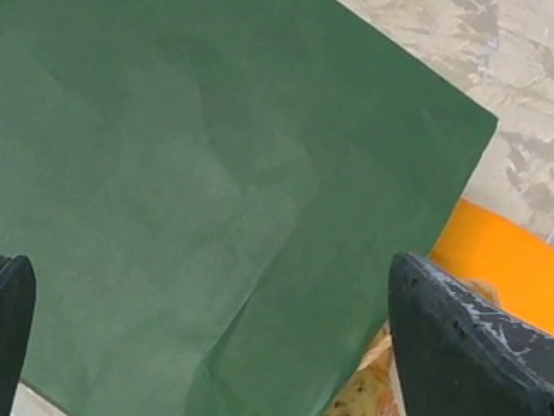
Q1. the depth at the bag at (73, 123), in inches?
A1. Roughly 11.0 in.

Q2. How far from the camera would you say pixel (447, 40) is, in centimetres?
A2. Pixel (447, 40) sits about 46.4 cm away.

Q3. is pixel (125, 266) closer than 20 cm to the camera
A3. Nope.

